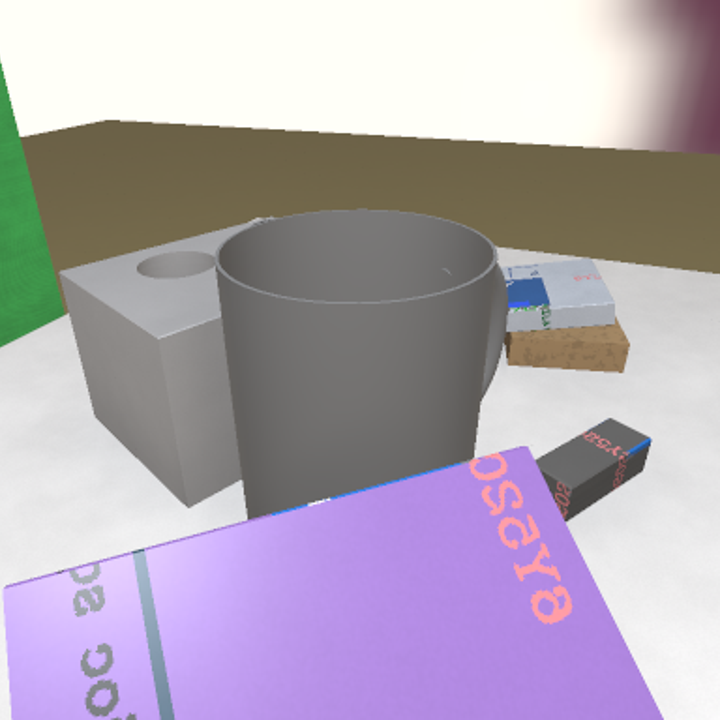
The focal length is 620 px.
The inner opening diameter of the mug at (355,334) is 86 mm.
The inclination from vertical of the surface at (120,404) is 0 degrees.
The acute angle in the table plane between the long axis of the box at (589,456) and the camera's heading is 53 degrees.
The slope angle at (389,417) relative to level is 90 degrees.
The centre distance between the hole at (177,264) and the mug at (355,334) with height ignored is 111 mm.
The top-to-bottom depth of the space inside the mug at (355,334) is 110 mm.
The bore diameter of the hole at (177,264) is 36 mm.
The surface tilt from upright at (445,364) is 0 degrees.
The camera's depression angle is 29 degrees.
